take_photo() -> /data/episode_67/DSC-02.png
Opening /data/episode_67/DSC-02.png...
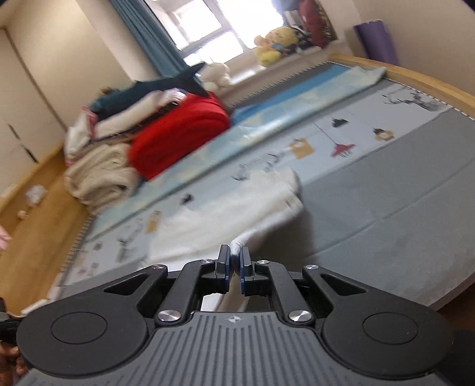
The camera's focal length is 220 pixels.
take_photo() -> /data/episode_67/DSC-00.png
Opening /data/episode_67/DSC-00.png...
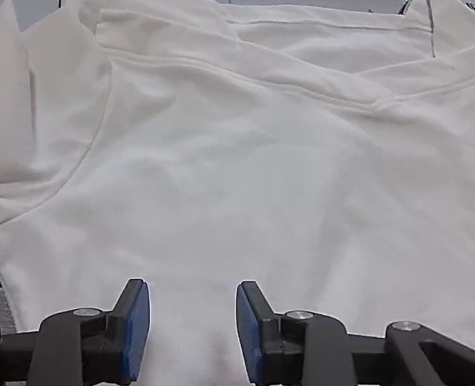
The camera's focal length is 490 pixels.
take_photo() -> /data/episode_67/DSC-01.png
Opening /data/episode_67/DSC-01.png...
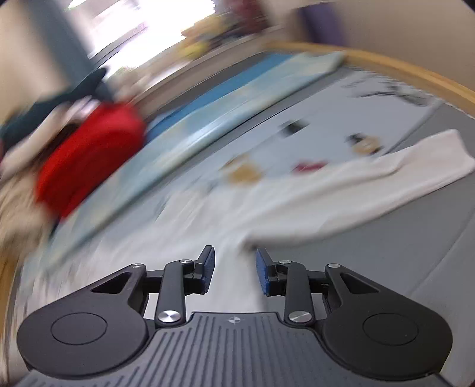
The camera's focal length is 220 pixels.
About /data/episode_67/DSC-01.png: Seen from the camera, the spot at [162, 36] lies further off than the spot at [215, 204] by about 112.1 cm.
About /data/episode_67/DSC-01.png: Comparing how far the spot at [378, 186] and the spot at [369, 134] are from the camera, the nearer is the spot at [378, 186].
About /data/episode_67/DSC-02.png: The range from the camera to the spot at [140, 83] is 112.2 cm.
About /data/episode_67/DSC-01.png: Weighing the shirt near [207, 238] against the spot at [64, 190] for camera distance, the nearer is the shirt near [207, 238].
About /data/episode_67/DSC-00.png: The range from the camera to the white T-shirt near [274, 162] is 31.1 cm.
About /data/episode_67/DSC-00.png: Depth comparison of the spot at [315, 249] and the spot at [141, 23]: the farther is the spot at [141, 23].
